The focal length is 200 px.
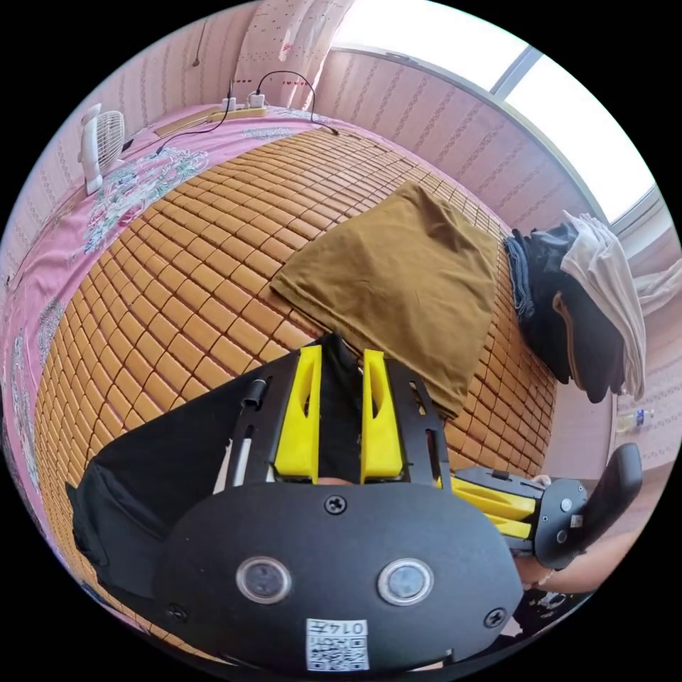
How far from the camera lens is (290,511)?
0.04 metres

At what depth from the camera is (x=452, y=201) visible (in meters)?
0.35

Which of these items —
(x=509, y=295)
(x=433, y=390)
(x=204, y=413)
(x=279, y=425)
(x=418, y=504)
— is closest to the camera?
(x=418, y=504)

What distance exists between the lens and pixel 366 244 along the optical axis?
21.3 cm

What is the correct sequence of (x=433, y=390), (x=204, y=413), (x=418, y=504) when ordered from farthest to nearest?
(x=433, y=390) → (x=204, y=413) → (x=418, y=504)

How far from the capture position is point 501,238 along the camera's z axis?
370mm

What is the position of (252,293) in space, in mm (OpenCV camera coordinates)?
(-89, -55, 182)

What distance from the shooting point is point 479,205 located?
15.89 inches

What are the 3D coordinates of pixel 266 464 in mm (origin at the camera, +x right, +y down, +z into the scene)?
(-26, 40, 59)

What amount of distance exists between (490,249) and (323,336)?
342mm

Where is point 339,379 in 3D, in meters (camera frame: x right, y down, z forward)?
(-0.003, 0.028, 0.175)

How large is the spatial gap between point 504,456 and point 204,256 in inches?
18.68

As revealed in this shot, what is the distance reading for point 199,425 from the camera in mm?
137

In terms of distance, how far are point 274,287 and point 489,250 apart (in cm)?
36.1

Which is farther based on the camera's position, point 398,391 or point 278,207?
point 278,207

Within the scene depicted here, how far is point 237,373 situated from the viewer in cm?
16.0

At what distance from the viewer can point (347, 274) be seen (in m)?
0.20

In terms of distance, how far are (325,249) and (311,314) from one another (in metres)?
0.08

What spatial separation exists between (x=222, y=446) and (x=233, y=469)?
11.0 centimetres

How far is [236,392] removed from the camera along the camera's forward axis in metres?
0.15

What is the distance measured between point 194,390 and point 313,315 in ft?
0.43

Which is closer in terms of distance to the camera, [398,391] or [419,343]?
[398,391]

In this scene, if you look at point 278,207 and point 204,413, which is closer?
point 204,413
